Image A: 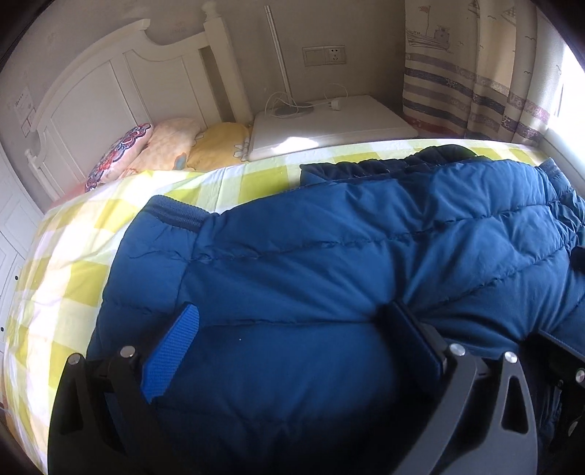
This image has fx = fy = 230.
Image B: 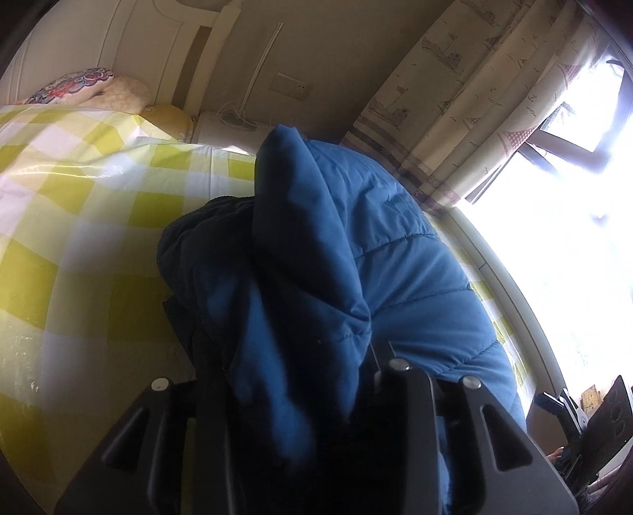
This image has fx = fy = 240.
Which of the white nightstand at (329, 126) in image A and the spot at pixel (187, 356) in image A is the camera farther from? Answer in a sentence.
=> The farther one is the white nightstand at (329, 126) in image A.
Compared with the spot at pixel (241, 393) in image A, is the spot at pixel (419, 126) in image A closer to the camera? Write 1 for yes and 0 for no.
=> 0
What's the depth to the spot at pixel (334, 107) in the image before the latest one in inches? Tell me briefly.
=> 27.3 inches from the camera.
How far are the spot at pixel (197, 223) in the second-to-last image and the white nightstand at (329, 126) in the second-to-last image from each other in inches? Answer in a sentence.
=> That's roughly 23.5 inches.
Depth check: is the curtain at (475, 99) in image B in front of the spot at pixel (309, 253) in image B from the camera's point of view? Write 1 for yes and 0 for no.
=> 0
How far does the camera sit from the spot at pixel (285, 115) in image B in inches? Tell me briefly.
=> Close to 36.9 inches.
